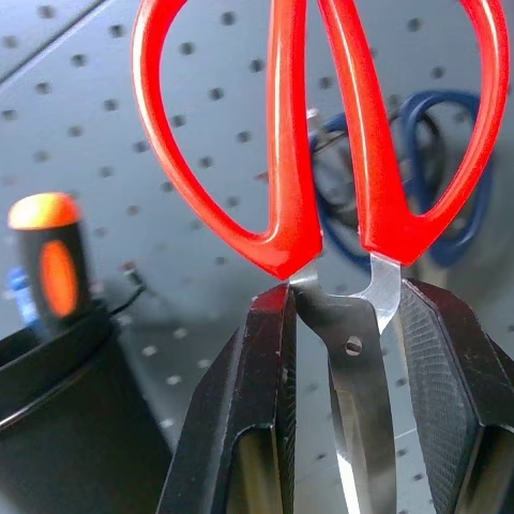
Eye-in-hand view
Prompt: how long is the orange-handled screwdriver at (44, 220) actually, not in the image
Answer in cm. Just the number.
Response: 6.0

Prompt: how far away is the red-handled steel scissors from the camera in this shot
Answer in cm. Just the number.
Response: 9.8

